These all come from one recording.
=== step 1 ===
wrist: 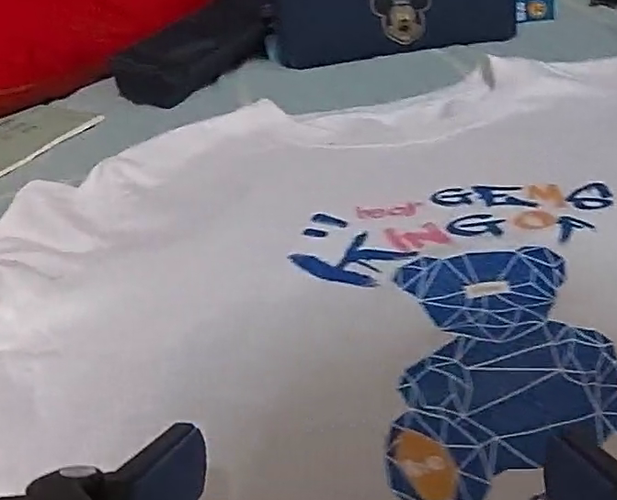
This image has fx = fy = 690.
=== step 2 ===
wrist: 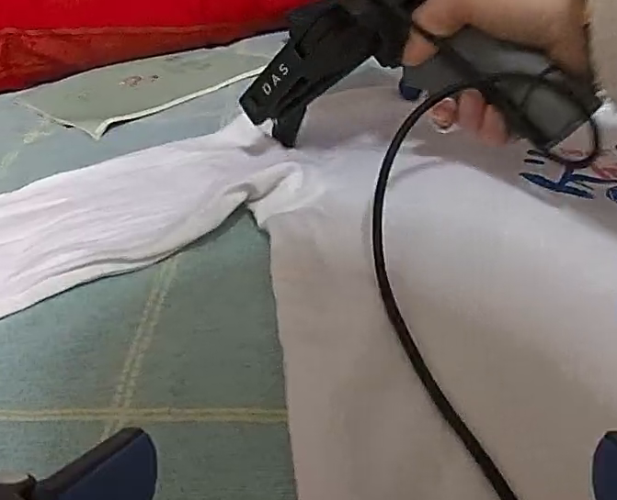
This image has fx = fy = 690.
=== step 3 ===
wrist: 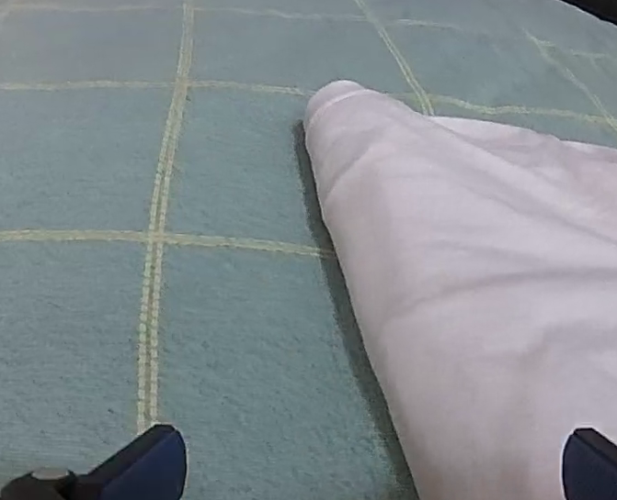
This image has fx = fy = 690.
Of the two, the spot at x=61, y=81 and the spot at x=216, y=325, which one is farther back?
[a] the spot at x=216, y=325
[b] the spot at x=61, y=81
b
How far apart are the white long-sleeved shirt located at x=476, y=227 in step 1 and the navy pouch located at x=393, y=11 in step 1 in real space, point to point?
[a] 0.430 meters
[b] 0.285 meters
b
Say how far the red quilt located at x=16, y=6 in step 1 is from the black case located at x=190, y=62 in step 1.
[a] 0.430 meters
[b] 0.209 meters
b
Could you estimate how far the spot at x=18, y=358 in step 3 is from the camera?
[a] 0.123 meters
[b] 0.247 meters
b
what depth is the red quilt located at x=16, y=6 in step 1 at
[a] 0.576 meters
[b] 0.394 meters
a
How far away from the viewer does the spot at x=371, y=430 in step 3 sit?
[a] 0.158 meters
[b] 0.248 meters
b
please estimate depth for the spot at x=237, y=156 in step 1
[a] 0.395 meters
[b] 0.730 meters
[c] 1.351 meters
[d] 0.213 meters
a
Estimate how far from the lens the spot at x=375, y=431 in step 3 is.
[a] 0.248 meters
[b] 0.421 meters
a
